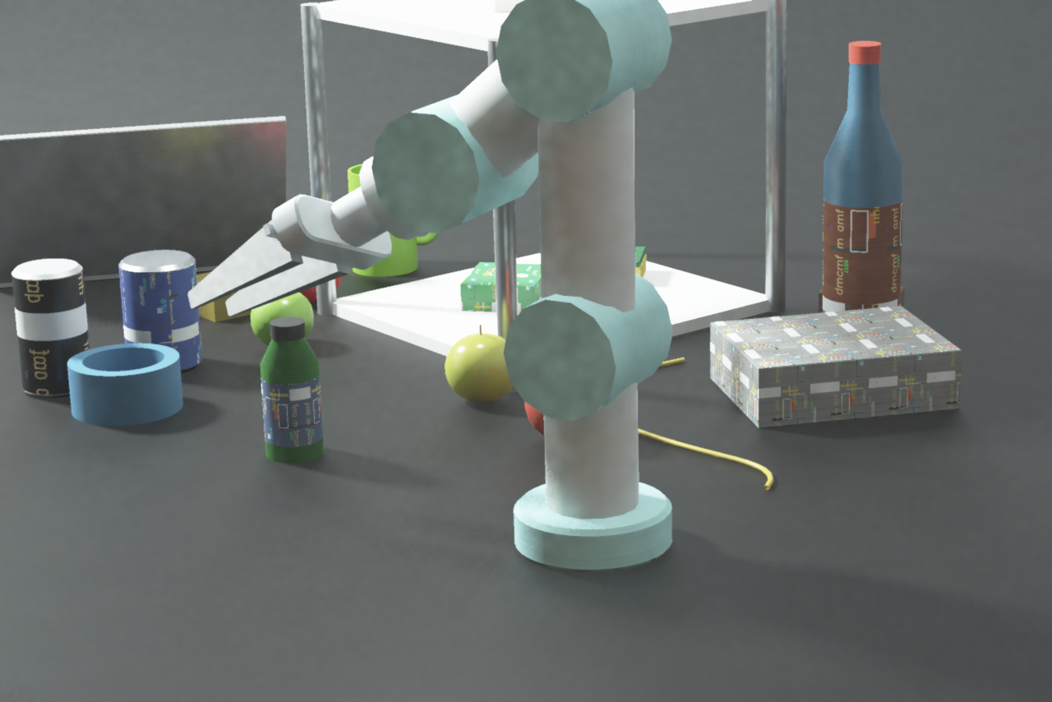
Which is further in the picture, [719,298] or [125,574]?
[719,298]

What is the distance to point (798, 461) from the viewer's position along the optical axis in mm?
2010

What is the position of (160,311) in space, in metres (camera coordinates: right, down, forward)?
(-0.353, -0.039, 2.276)

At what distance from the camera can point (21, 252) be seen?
102.39 inches

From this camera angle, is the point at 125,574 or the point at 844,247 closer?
the point at 125,574

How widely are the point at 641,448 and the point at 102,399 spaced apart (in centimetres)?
49.8

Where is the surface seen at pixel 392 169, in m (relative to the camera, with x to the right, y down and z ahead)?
(-0.101, -0.137, 1.784)

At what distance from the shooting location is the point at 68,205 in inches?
101.07

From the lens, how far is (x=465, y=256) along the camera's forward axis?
8.896 feet

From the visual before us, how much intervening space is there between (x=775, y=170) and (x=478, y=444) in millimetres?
518

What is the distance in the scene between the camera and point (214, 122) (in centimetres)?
253.5

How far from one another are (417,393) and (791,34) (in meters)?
2.080

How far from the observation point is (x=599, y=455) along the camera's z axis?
70.14 inches

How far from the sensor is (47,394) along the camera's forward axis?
2234 mm

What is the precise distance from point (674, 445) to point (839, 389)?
0.539 ft

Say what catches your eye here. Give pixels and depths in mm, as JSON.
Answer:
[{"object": "box", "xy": [834, 366], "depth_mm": 2094}]

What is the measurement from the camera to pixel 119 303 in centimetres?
255.6

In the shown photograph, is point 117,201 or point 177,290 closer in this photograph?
point 177,290
